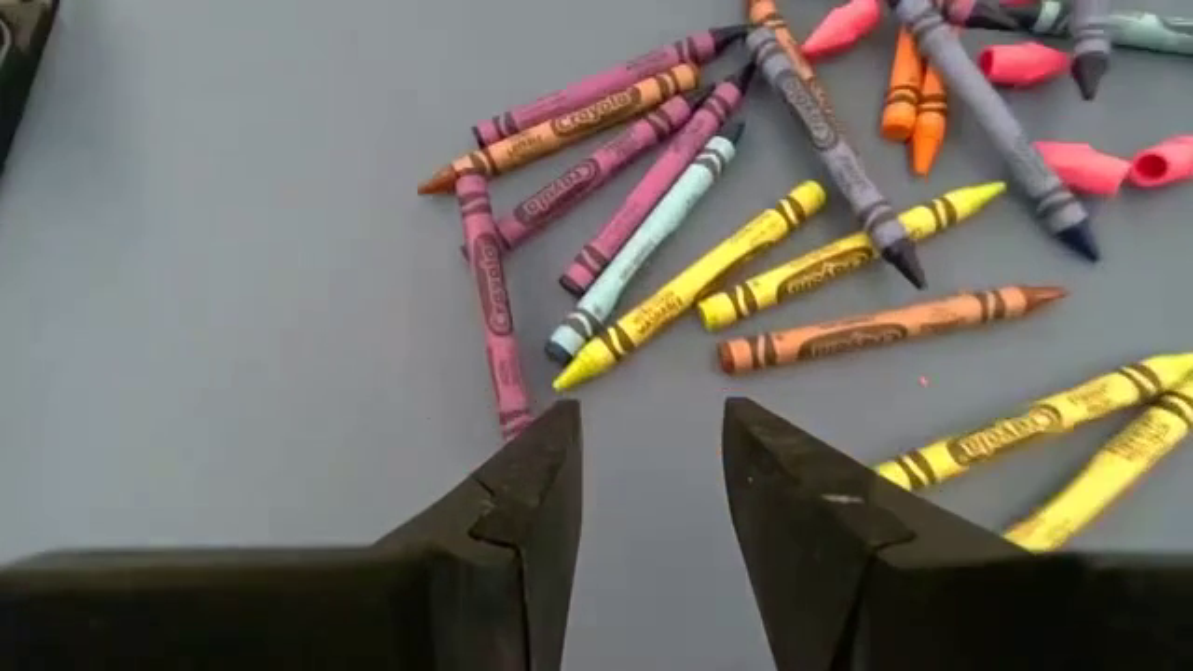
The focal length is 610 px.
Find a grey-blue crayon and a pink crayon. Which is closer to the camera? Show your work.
Grey-blue crayon: pixel (1063, 213), depth: about 16.2 cm
Pink crayon: pixel (705, 43), depth: about 18.6 cm
Compare the depths: 16.2 < 18.6
Answer: grey-blue crayon
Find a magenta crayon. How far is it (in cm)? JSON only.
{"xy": [718, 105], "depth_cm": 17.9}
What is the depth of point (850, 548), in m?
0.060
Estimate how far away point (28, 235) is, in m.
0.199
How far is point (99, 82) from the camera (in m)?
0.214
